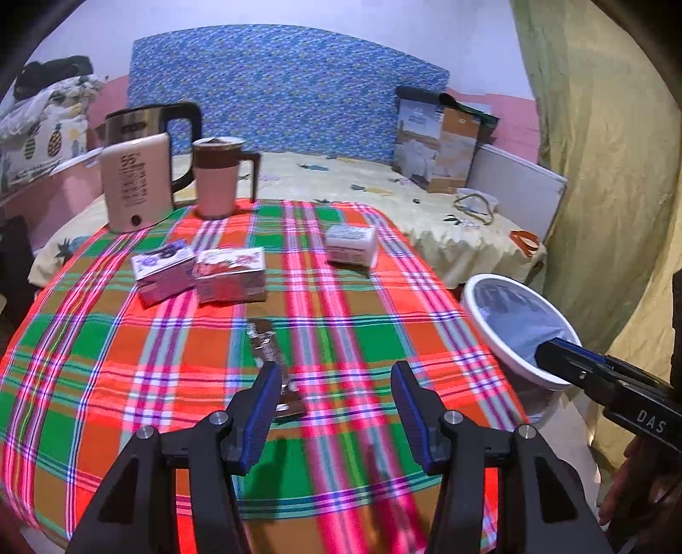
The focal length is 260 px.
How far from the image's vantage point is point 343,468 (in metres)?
0.147

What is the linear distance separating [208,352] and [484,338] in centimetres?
29.9

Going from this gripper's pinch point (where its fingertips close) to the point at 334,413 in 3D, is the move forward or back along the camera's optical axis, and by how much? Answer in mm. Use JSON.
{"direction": "forward", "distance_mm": 50}

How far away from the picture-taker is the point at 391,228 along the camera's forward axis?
0.486 meters

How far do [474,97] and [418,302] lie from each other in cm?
177.7

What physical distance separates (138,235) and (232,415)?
1.333ft

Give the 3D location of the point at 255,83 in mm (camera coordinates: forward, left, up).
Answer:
(1002, 446, 1154)

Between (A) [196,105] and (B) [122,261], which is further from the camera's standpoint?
(A) [196,105]

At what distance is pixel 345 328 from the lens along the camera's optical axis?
10.00 inches

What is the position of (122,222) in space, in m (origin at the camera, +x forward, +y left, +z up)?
(0.321, 0.370, 0.131)

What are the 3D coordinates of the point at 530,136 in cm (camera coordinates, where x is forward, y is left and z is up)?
(89.3, -100.7, 85.0)

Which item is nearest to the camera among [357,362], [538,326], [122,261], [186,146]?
[357,362]

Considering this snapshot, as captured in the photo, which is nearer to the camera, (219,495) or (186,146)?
(219,495)

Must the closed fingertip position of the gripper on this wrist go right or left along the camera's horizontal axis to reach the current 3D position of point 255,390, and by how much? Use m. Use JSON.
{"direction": "left", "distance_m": 0.032}

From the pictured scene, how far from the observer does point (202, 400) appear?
166 mm

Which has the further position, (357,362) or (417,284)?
(417,284)

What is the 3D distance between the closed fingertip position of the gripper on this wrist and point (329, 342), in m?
0.106

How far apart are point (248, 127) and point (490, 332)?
1.487 meters

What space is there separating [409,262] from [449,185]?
3.924ft

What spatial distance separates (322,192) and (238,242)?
23.64 inches

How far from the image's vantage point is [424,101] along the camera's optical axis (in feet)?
3.380

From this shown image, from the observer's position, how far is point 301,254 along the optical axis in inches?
13.74

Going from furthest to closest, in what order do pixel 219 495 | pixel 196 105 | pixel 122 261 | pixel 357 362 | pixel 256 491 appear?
pixel 196 105
pixel 122 261
pixel 357 362
pixel 256 491
pixel 219 495

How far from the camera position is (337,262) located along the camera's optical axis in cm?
34.6

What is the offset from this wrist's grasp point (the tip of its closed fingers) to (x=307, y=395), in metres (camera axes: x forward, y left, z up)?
(0.059, 0.023, -0.039)

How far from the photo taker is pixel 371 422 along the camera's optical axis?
17.9 cm

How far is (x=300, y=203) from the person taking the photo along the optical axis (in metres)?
0.504
